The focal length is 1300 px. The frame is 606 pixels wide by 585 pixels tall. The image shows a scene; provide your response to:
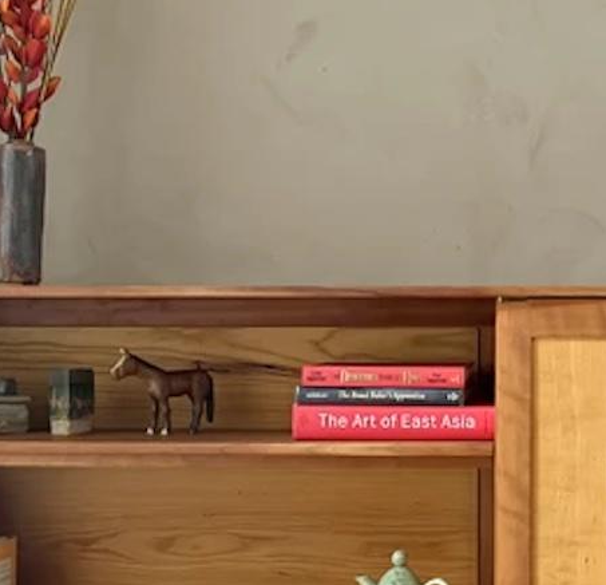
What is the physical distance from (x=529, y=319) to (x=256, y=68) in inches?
31.2

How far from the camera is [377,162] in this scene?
2.42 m

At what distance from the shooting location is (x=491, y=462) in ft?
6.76

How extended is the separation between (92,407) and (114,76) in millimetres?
617

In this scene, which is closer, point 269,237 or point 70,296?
point 70,296

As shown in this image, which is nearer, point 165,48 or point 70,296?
point 70,296

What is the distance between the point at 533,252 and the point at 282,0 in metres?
0.65

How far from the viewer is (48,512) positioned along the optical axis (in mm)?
2365

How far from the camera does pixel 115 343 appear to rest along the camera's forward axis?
238 centimetres

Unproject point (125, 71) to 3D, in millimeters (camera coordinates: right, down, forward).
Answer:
(-325, -403, 2451)

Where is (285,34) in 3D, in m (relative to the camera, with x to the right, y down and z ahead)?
(-0.03, -0.47, 2.44)

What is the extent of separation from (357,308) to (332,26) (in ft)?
1.73

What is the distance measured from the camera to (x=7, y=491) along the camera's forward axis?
2.37 m

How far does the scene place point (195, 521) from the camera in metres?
2.34

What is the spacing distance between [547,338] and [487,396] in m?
0.29

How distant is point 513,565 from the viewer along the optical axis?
1925mm

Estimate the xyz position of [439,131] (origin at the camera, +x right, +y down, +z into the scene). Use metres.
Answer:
(0.25, -0.29, 2.41)

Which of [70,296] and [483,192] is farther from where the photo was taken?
[483,192]

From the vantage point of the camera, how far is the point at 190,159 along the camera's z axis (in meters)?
2.44

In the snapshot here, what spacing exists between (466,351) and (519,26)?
609mm

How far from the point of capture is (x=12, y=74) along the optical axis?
2188 mm
